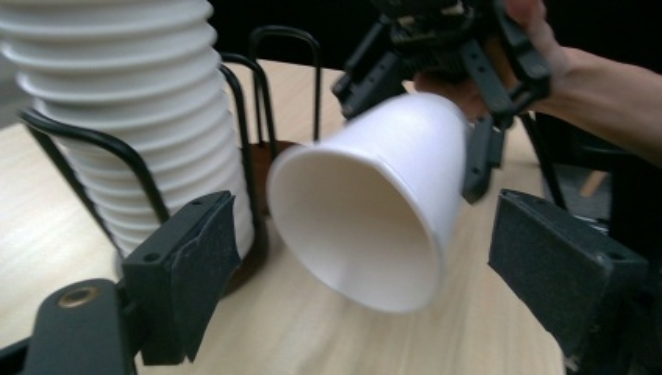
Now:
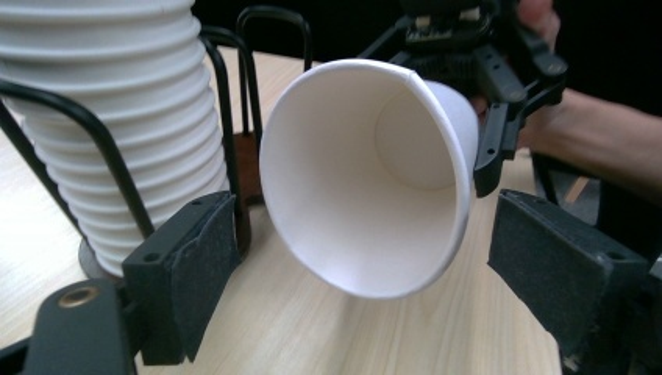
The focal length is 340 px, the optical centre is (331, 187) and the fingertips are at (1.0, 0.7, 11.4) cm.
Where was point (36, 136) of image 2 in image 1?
[80, 165]
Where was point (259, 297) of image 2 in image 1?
[279, 303]
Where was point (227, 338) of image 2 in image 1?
[251, 341]
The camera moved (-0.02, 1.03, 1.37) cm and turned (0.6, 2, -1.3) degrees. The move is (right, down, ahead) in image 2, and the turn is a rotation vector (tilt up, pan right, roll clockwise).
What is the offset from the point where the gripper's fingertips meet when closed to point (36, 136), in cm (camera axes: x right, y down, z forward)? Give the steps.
Match in image 1: (80, 165)
Lens distortion: small
Corrected for the turn = (80, 165) rotated by (-0.6, -2, 1.3) degrees = (62, 162)
Disparity in x = 62 - 36 = 26 px
Pixels from centre = 62 - 331 = -269 px
Depth = (focal length * move right - pixels from centre * move ahead) / disparity = (340 * (-0.02) - (-269) * 1.37) / 26 = (-6.8 - (-368.53)) / 26 = 361.73 / 26 = 13.9 cm
Right of the camera = (x - centre x) * depth / focal length = (36 - 331) * 13.9 / 340 = -12.1 cm
Down from the camera = (y - centre y) * depth / focal length = (136 - 187) * 13.9 / 340 = -2.1 cm
Offset = (right, down, depth) - fingertips = (-12.1, -2.1, 13.9) - (1.0, 0.7, 11.4) = (-13.1, -2.8, 2.5) cm
Would the fingertips close on that exact spot? no
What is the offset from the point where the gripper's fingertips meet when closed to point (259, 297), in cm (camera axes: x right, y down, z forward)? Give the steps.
Match in image 1: (279, 303)
Lens distortion: small
Corrected for the turn = (279, 303) rotated by (-0.6, -2, 1.3) degrees = (264, 306)
Disparity in y = 306 - 297 = 9 px, too small to triangulate
Estimated depth: about 20.7 cm
Right of the camera = (x - centre x) * depth / focal length = (259 - 331) * 20.7 / 340 = -4.4 cm
Down from the camera = (y - centre y) * depth / focal length = (297 - 187) * 20.7 / 340 = 6.7 cm
Offset = (right, down, depth) - fingertips = (-4.4, 6.7, 20.7) - (1.0, 0.7, 11.4) = (-5.4, 6.0, 9.3) cm
Would the fingertips close on that exact spot? no
